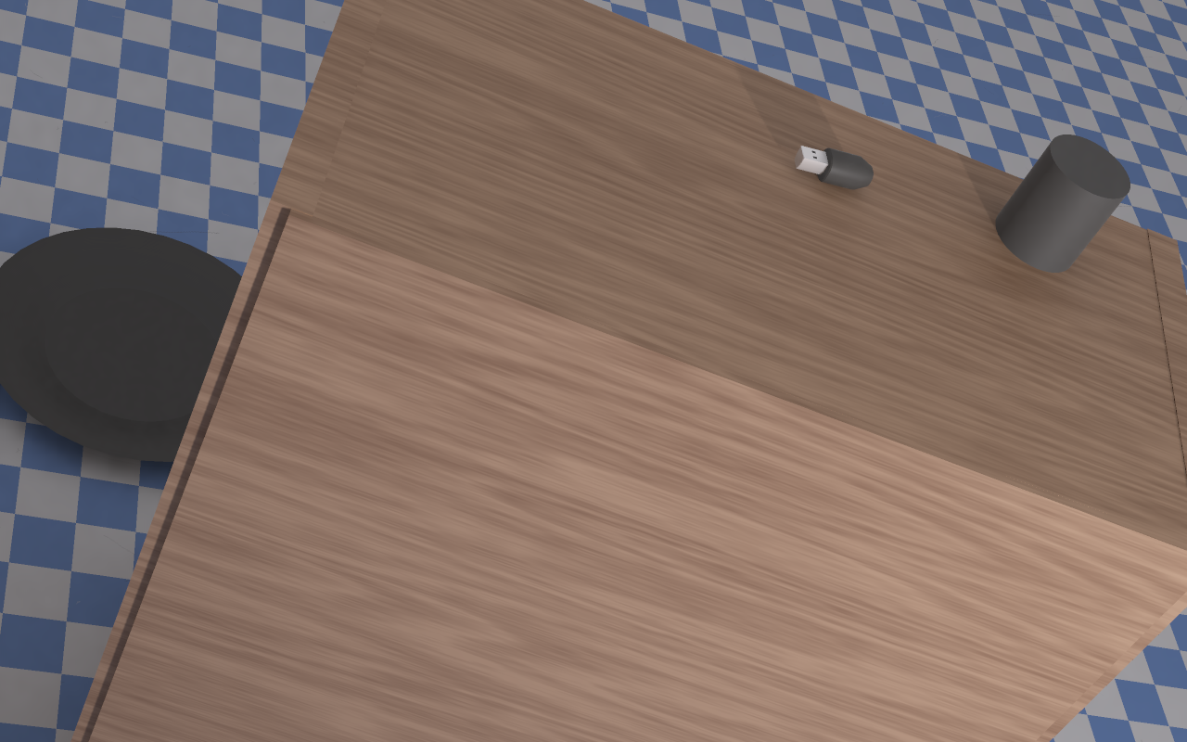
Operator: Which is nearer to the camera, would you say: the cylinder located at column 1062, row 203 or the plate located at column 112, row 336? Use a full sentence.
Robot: Between the cylinder located at column 1062, row 203 and the plate located at column 112, row 336, the one more in the foreground is the cylinder.
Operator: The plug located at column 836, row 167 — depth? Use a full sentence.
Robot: Measured from the camera, the plug located at column 836, row 167 is 32.3 inches away.
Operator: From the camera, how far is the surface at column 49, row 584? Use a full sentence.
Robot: The scene depth at the surface at column 49, row 584 is 49.7 inches.
